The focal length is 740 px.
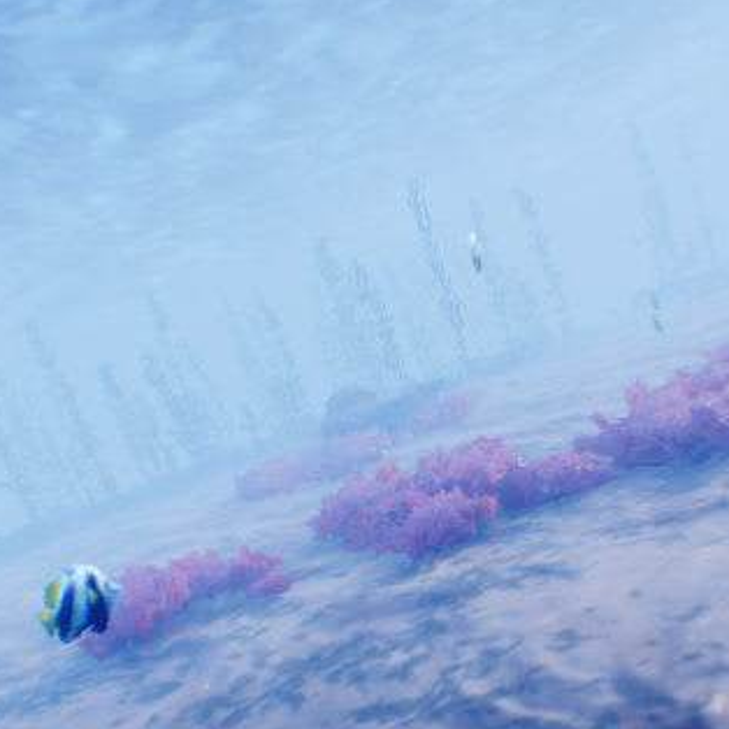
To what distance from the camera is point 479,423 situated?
16.7 meters

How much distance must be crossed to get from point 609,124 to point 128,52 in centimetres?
4470

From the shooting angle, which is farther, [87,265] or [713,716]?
[87,265]

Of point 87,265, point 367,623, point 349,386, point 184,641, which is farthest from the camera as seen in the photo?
point 87,265

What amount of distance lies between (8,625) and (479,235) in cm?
2622

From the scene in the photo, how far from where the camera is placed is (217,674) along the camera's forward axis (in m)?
6.39

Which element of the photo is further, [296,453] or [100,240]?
[100,240]

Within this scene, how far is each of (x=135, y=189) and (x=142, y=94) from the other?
946cm

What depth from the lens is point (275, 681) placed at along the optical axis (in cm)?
569

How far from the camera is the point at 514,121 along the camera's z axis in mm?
48643

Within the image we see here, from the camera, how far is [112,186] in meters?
35.0

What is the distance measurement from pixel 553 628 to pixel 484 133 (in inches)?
1856

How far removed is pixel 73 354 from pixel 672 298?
195ft

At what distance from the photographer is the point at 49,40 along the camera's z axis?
2241 centimetres

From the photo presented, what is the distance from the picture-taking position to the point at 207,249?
5322cm

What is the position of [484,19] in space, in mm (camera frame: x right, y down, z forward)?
(4778, -12768, 31274)

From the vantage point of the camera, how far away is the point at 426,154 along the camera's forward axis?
160ft

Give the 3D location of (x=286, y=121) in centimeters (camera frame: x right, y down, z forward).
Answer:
(-309, -984, 3464)

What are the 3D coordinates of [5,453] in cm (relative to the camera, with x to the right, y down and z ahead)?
(-1458, 396, 3180)

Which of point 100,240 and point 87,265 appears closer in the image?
point 100,240

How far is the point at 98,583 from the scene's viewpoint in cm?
513

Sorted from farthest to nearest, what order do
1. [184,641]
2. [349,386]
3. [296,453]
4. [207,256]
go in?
[207,256] > [349,386] > [296,453] > [184,641]

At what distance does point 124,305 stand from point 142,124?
34.3 metres
